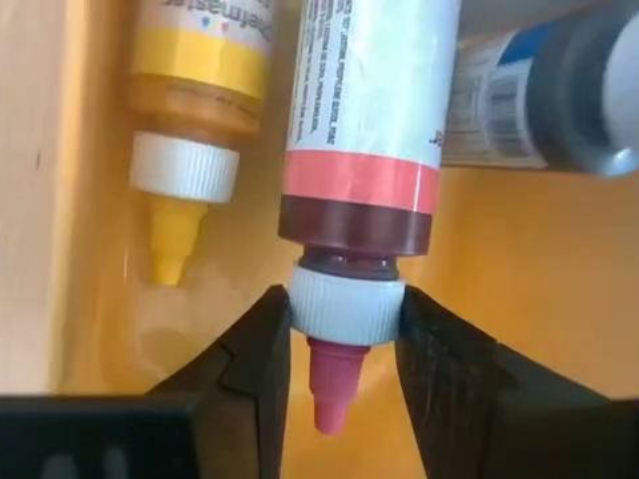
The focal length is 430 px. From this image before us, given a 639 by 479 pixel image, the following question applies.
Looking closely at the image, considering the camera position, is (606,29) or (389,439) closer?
(606,29)

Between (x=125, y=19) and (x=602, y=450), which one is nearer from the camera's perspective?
(x=602, y=450)

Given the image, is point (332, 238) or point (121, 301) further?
point (121, 301)

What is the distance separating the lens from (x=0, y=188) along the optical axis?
4.45 inches

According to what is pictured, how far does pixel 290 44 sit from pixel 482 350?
0.361 feet

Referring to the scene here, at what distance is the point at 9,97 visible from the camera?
0.110 m

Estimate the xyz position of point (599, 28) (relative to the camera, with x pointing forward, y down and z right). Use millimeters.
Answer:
(92, -44, 58)

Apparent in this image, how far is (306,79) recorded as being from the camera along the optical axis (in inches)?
3.93

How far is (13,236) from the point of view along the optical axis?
4.60 inches

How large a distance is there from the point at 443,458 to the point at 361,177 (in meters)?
0.056

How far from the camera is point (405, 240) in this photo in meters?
0.097

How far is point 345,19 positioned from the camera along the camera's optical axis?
9.3 cm

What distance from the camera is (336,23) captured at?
0.309 ft

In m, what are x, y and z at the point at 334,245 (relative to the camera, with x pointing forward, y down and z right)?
(0.097, 0.001, 0.003)

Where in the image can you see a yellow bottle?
[189, 93]

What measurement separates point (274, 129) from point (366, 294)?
0.234 ft

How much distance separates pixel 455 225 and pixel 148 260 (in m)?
0.115

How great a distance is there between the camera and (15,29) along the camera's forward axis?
0.108 meters

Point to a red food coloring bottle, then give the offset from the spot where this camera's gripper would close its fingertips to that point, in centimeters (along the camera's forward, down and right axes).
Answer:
(372, 139), offset (-1.5, -4.0, 0.8)
